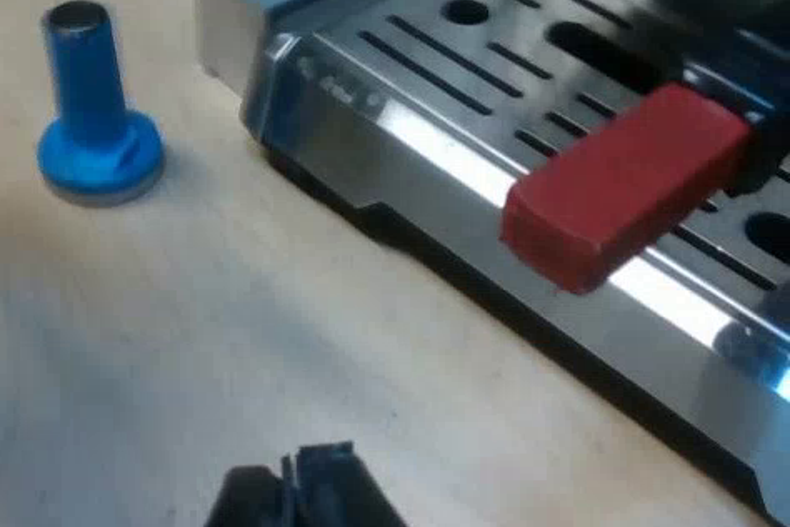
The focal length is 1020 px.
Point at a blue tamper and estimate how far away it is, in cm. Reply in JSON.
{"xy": [99, 152], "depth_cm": 40.0}
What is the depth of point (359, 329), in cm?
36.4
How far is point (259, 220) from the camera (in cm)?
40.2
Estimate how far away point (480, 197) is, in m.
0.334
